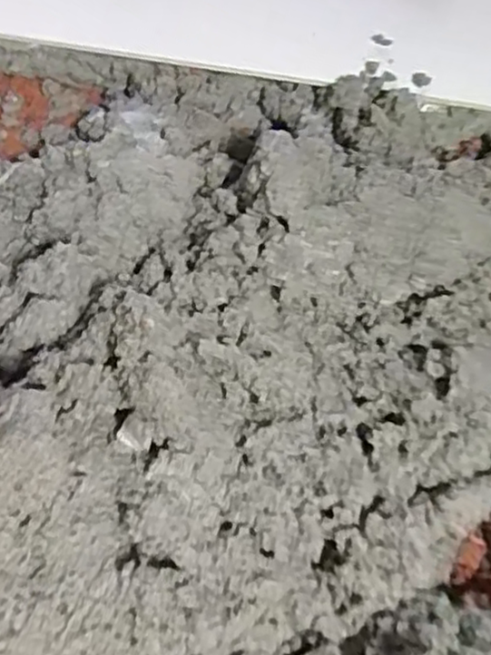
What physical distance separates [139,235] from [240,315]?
0.285 feet

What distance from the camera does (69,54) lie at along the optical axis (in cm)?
50.8

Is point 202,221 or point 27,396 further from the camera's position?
point 202,221

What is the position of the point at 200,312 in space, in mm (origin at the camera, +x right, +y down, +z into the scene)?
(-27, -9, 416)

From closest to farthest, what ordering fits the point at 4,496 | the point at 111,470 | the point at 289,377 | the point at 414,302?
the point at 4,496, the point at 111,470, the point at 289,377, the point at 414,302

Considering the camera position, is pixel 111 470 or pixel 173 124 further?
pixel 173 124

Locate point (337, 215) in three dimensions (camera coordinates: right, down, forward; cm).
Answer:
(5.8, -7.2, 45.7)

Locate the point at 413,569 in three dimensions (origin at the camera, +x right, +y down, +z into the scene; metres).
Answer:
(0.079, 0.113, 0.362)

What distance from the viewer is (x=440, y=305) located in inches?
17.90

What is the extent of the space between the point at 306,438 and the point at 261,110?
0.811ft

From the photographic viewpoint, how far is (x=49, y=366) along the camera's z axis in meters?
0.368

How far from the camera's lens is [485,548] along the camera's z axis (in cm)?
44.3

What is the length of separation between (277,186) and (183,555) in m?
0.225

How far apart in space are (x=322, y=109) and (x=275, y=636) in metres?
0.336

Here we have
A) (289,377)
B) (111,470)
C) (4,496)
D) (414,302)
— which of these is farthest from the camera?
(414,302)

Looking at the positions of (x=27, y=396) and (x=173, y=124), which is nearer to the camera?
(x=27, y=396)

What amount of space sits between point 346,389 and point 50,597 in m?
0.206

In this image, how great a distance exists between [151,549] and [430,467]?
16.8 centimetres

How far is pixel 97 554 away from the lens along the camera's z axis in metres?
0.332

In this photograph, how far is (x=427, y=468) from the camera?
1.372 feet

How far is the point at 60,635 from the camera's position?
1.009 feet

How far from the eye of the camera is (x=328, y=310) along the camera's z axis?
44.9 cm

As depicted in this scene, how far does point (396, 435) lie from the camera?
419 mm
